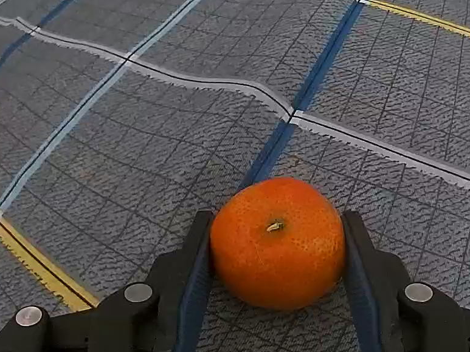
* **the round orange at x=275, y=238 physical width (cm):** 3.7
